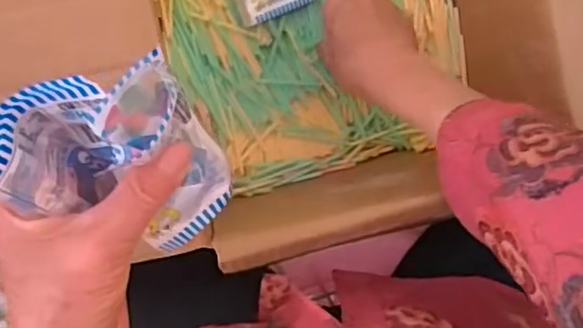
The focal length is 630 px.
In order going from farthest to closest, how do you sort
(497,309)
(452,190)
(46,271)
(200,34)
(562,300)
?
(200,34) > (497,309) > (452,190) > (562,300) > (46,271)

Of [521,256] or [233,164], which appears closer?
[521,256]

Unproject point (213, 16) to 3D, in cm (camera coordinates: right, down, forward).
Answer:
(-7.1, -13.3, 56.1)

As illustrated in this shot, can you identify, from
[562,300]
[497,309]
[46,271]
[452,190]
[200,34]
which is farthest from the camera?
[200,34]

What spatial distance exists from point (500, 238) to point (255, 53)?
29.8 cm

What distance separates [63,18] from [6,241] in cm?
19.9

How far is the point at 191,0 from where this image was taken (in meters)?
0.556

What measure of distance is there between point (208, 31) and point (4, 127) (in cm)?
34.9

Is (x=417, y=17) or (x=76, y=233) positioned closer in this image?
(x=76, y=233)

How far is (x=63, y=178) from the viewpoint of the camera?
26.6cm

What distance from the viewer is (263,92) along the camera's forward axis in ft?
1.940

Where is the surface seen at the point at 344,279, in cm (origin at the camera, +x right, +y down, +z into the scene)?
(4.1, 9.1, 51.7)

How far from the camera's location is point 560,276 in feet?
1.050

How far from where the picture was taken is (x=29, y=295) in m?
0.257

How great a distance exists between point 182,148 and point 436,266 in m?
0.357

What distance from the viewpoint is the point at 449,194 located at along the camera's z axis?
411 millimetres

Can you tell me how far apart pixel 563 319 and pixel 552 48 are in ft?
0.669

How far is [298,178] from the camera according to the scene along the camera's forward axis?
0.592 metres

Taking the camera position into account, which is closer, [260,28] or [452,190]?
[452,190]

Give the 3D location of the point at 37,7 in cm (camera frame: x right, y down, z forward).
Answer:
(-16.5, -10.1, 39.3)

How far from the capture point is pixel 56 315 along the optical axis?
0.254 metres

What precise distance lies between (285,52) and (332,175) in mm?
123

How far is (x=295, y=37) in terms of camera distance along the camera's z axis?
0.584 metres
